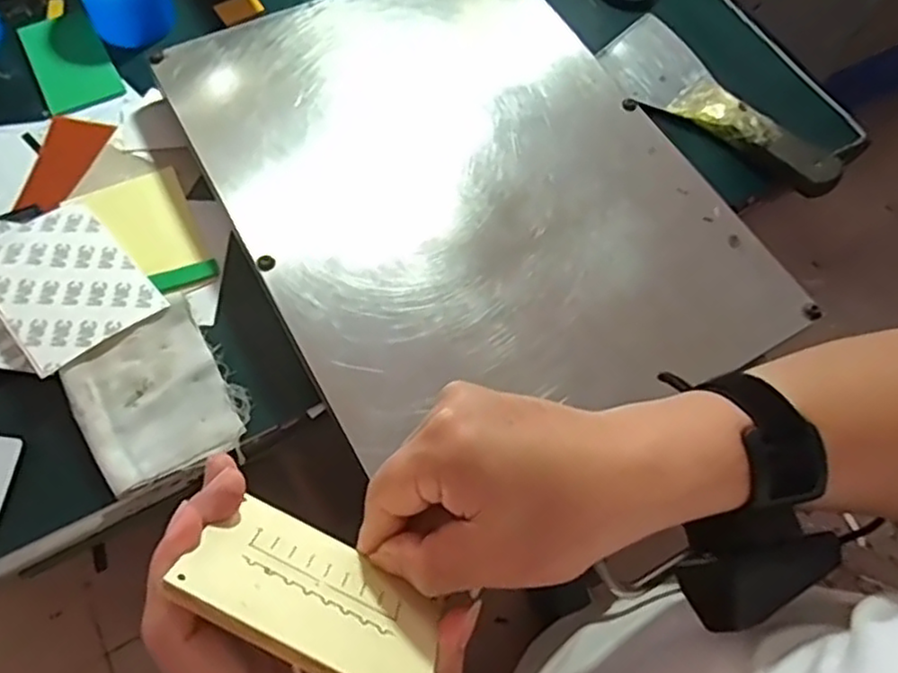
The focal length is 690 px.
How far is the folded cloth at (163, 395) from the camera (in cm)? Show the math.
Endpoints: (123, 332), (187, 469)
Actual size ≈ 8.8 cm
Size in the image = √((187 − 123)² + (469 − 332)²) = 151 px
Distance = focal length × actual size ÷ size in the image = 690 × 8.8 ÷ 151 = 40.2 cm
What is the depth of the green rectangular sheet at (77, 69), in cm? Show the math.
Endpoints: (46, 19), (83, 109)
Actual size ≈ 7.4 cm
Size in the image = √((83 − 46)² + (109 − 19)²) = 97 px
Distance = focal length × actual size ÷ size in the image = 690 × 7.4 ÷ 97 = 52.6 cm
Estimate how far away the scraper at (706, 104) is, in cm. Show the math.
Endpoints: (614, 40), (816, 196)
Actual size ≈ 19.6 cm
Size in the image = √((816 − 614)² + (196 − 40)²) = 255 px
Distance = focal length × actual size ÷ size in the image = 690 × 19.6 ÷ 255 = 53.0 cm
